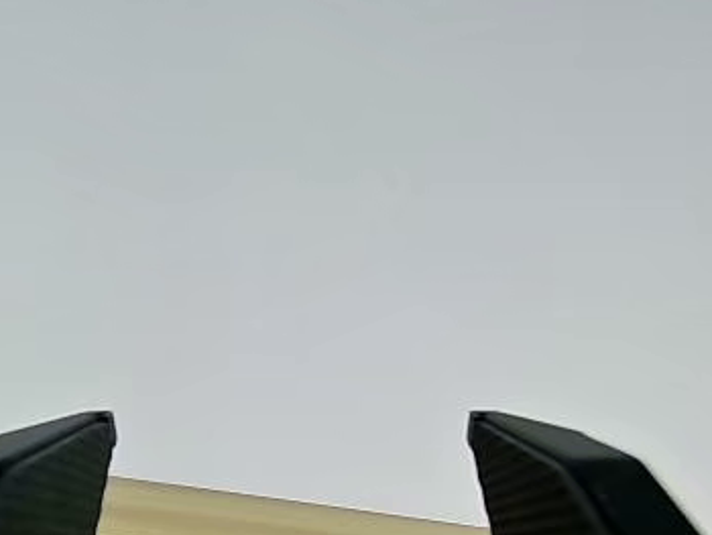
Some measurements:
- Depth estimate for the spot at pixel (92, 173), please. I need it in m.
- 0.679 meters, roughly.
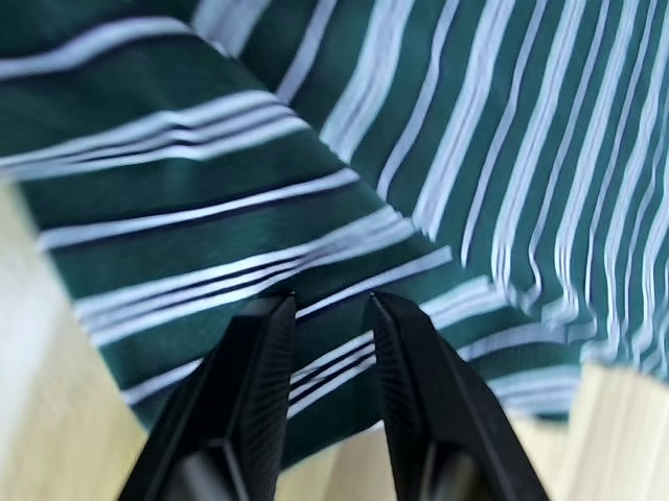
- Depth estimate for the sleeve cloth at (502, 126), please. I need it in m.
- 0.130 meters, roughly.
